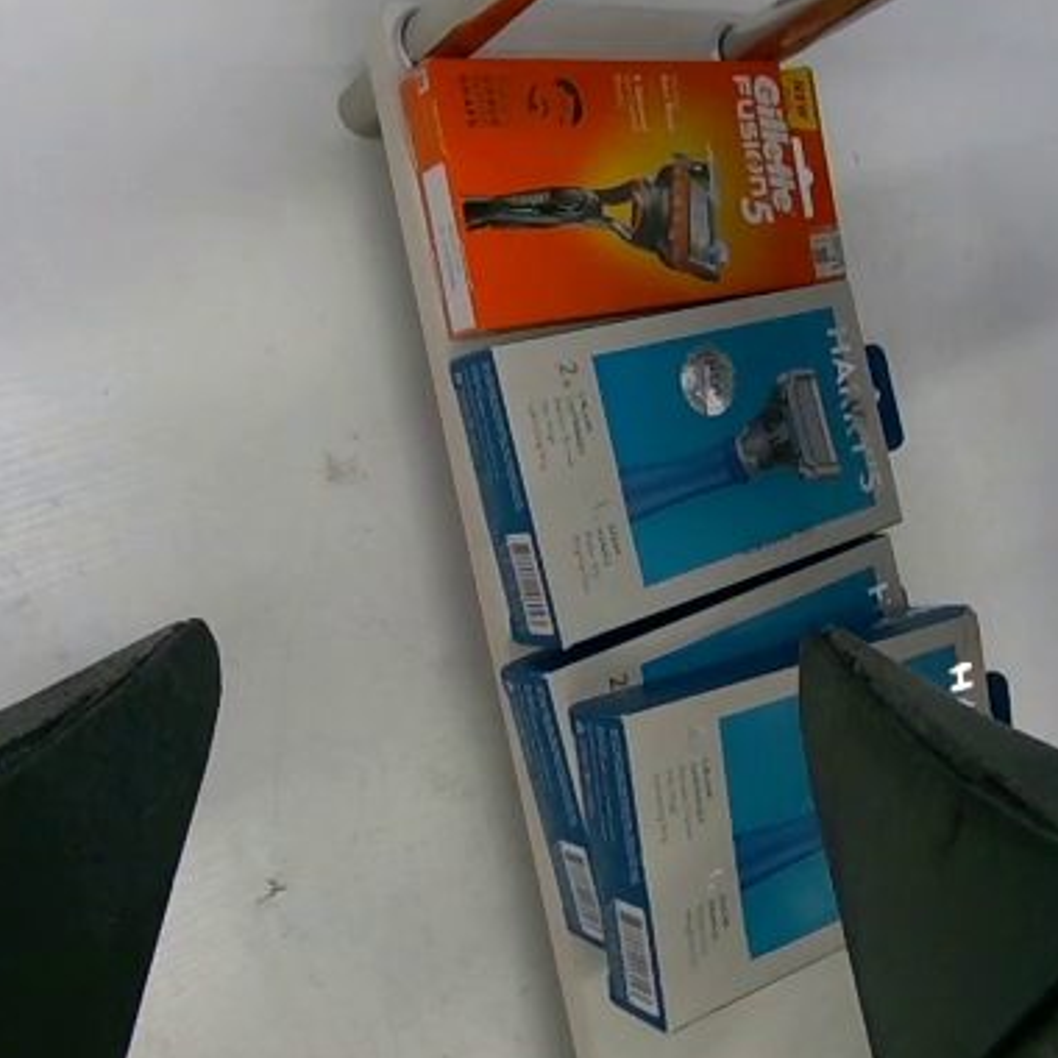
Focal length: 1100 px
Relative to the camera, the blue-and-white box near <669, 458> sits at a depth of 0.426m.
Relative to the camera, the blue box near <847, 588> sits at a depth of 0.474m.
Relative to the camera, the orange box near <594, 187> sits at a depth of 0.425m.
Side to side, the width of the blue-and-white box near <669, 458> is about 0.109m.
